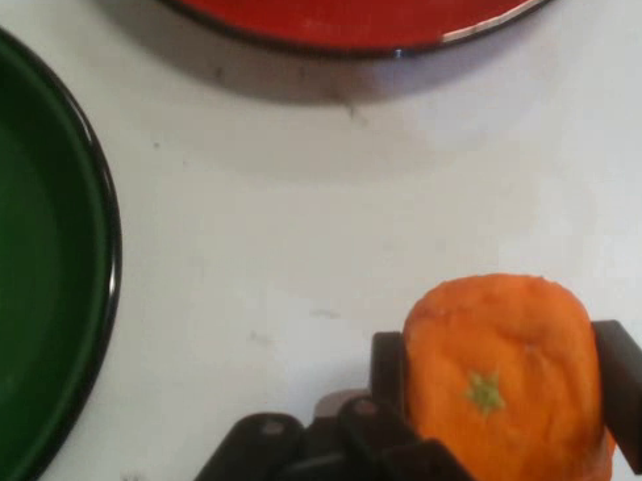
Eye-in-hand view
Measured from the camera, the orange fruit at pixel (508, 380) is six inches away.
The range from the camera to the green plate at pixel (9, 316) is eleven inches.
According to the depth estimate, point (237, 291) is twelve inches from the camera.
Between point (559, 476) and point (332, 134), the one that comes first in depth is point (559, 476).
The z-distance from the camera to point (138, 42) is thirteen inches.
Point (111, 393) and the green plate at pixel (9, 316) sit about two inches from each other.
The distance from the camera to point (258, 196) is twelve inches.
